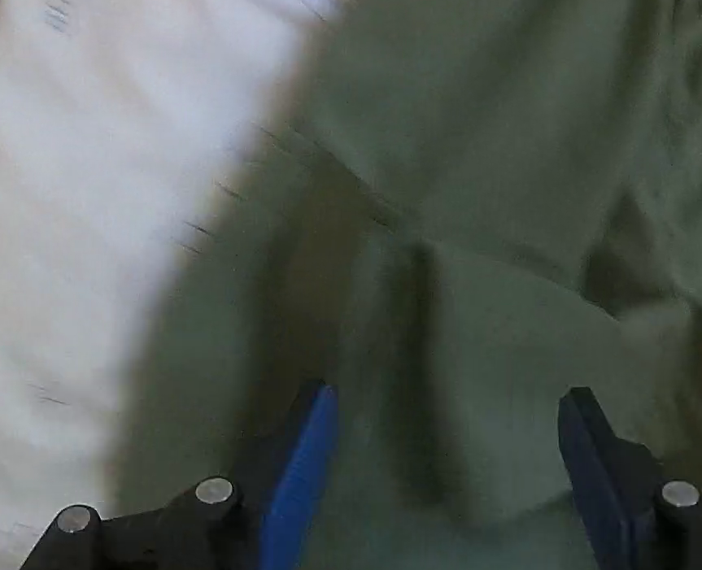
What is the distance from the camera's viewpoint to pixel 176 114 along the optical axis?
143mm

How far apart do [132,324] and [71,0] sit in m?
0.11

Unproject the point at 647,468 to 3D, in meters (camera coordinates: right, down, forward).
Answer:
(0.052, 0.034, 0.074)

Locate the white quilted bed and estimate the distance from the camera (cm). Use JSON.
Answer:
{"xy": [118, 113], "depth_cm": 13.7}

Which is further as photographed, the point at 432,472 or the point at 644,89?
the point at 644,89

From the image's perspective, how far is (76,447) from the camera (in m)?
0.14

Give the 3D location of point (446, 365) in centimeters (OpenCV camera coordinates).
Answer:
(3.1, 2.6, 16.0)

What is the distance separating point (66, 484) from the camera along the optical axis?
5.43 inches

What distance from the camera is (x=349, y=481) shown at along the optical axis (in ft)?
0.53

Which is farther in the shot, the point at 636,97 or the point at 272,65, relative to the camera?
the point at 636,97

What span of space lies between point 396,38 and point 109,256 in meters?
0.12

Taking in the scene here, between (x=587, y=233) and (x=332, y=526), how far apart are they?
15.2 cm

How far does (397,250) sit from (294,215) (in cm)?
3.6

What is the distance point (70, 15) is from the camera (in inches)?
5.01

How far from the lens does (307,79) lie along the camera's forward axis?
15.1cm

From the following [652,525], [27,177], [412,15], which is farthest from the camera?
[412,15]

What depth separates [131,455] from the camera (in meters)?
0.14

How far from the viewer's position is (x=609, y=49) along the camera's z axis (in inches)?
7.44
